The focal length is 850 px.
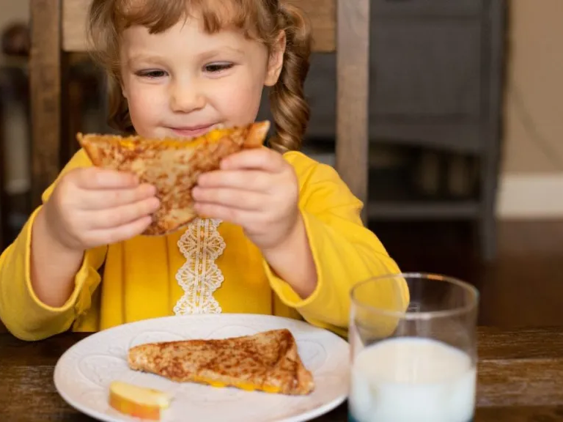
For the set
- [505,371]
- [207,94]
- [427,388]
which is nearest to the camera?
[427,388]

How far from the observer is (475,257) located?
308 centimetres

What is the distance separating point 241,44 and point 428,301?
50 cm

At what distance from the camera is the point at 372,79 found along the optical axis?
300 cm

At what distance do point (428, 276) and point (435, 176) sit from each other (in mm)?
3003

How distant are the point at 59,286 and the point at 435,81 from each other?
2332 mm

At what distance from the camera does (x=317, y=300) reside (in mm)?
841

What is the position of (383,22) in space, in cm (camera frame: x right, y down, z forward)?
(35, -65, 295)

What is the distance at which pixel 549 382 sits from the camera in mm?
760

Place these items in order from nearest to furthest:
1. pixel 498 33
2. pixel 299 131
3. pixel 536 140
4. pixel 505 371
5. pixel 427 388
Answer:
pixel 427 388
pixel 505 371
pixel 299 131
pixel 498 33
pixel 536 140

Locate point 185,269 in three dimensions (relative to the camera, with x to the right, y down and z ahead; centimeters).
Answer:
(-13, 8, 111)

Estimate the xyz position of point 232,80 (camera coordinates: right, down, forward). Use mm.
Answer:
(-62, -165, 1067)

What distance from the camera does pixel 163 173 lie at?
2.55 feet

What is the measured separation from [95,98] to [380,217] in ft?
4.03

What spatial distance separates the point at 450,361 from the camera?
2.08ft

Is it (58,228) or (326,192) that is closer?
(58,228)

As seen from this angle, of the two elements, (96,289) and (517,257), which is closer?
(96,289)

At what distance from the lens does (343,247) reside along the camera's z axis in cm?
87

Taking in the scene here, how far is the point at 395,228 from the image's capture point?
3.49m

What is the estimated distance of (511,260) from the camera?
9.96 ft

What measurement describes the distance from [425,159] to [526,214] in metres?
0.49

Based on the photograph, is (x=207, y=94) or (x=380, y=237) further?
(x=380, y=237)

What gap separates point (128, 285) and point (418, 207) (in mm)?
2228
